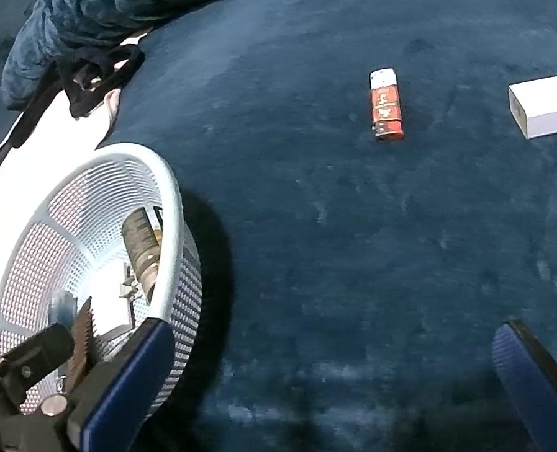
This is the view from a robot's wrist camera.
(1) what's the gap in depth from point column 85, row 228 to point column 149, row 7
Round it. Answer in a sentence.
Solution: Point column 149, row 7 sits 25 cm further back.
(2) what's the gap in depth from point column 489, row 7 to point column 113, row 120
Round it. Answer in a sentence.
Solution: Point column 113, row 120 sits 21 cm further back.
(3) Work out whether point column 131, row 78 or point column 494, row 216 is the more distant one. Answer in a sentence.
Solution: Point column 131, row 78 is deeper.
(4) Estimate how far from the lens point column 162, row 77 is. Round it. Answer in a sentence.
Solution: The depth is 52 cm.
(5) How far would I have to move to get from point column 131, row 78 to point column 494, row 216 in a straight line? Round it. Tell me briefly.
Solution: 59 cm
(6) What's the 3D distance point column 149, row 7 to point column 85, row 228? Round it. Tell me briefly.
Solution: About 48 cm.
